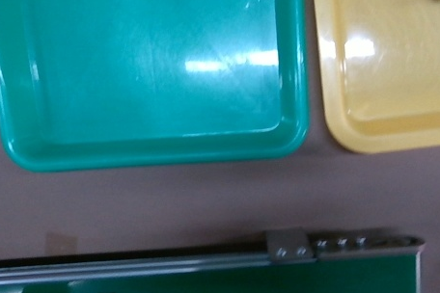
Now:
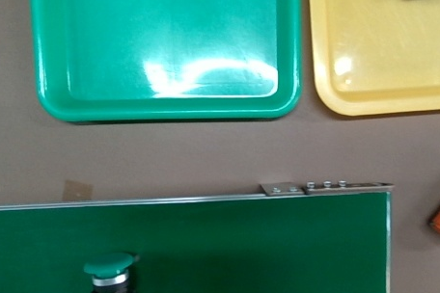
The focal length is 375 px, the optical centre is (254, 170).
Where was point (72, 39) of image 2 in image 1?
[39, 75]
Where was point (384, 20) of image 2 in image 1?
[411, 29]
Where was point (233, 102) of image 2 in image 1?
[227, 140]
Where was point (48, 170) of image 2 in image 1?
[27, 222]
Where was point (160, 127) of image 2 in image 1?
[146, 171]
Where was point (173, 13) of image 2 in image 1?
[152, 36]
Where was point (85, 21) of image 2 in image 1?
[51, 52]
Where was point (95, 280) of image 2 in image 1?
out of view
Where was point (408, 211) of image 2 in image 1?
out of view
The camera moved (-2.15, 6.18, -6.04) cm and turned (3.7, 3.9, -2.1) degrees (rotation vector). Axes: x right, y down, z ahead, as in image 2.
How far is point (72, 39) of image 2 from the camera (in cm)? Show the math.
In image 1: (39, 75)
Lens distortion: small
Corrected for the turn = (39, 75) rotated by (-3.7, -3.9, 2.1) degrees = (11, 89)
Parallax in x = 11 − 72 = -61 px
Pixels from centre = 11 − 254 = -243 px
Depth = (focal length × move right − pixels from centre × move ahead) / parallax = (375 × (-2.15) − (-243) × (-6.04)) / (-61) = (-806.25 − 1467.72) / (-61) = -2273.97 / (-61) = 37.3 cm
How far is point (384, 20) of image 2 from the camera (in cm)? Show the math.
In image 1: (411, 29)
Lens distortion: small
Corrected for the turn = (411, 29) rotated by (-3.7, -3.9, 2.1) degrees = (383, 64)
Parallax in y = 64 − 20 = 44 px
Pixels from centre = 64 − 170 = -106 px
Depth = (focal length × move down − pixels from centre × move ahead) / parallax = (375 × 6.18 − (-106) × (-6.04)) / 44 = (2317.5 − 640.24) / 44 = 1677.26 / 44 = 38.1 cm
